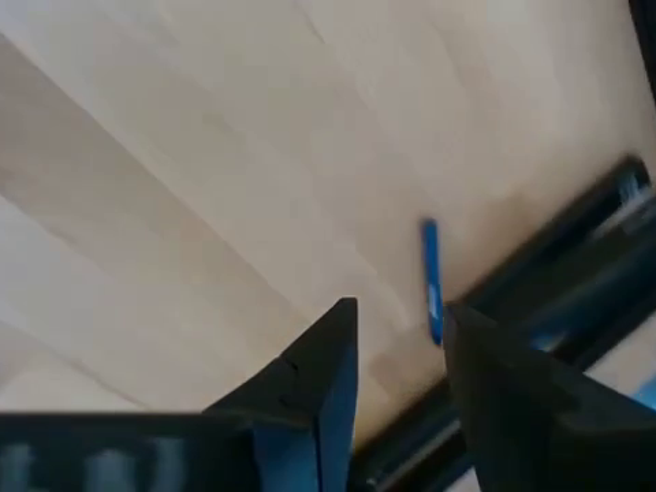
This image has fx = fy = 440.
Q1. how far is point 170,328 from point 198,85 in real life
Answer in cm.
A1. Approximately 11.6 cm.

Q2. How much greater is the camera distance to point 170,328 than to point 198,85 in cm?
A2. Approximately 3.7 cm.

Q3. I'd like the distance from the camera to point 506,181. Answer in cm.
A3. Approximately 24.7 cm.

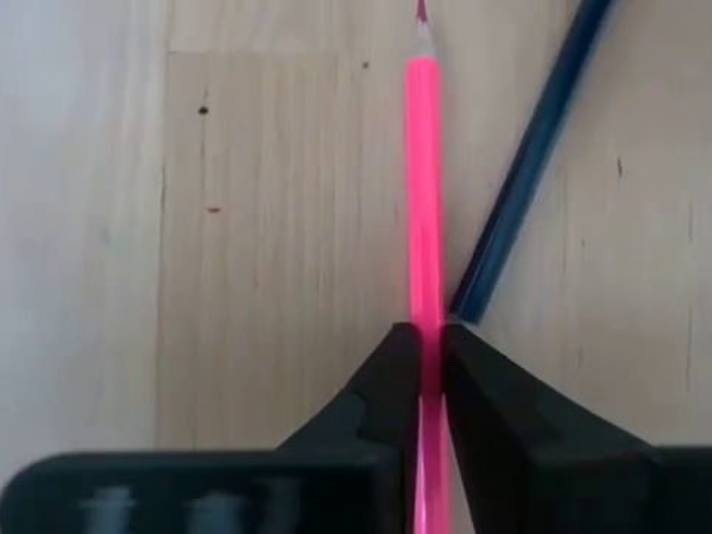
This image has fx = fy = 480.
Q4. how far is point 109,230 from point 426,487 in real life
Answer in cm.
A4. Approximately 8.9 cm.

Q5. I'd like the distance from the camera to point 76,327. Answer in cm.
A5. Approximately 11.0 cm.

